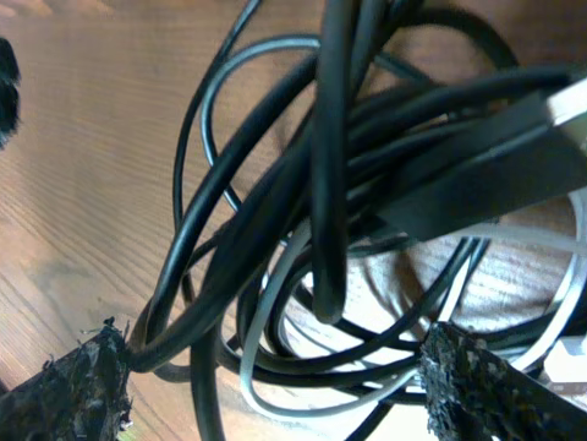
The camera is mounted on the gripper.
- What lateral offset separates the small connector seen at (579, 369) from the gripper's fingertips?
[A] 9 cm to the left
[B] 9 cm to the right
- [B] 9 cm to the right
